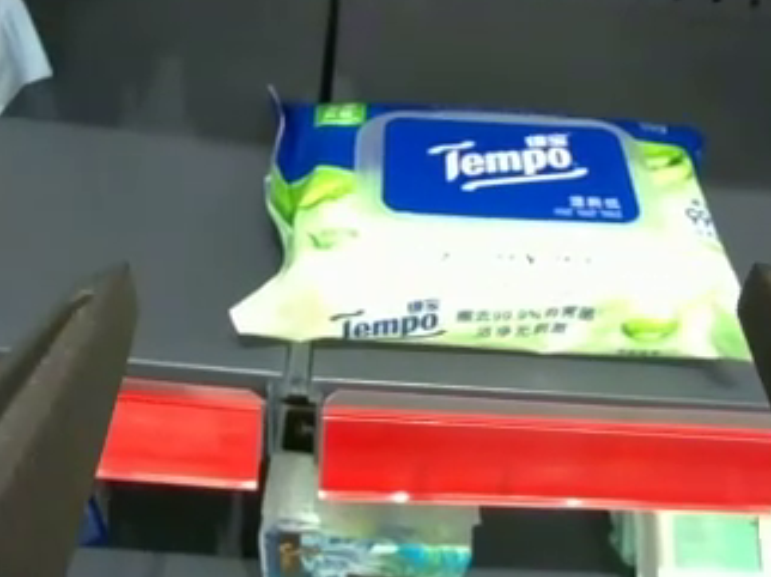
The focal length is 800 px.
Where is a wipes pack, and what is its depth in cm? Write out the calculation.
Pixel: (496, 231)
Edges: (273, 220), (718, 241)
Apparent size = sqrt((718 - 273)^2 + (241 - 220)^2) = 445 px
Real size: about 17.3 cm
Distance from the camera = focal length * real size / apparent size = 800 * 17.3 / 445 = 31.1 cm
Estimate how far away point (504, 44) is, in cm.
46.2
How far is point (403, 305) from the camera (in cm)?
29.0
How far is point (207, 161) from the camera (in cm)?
37.3
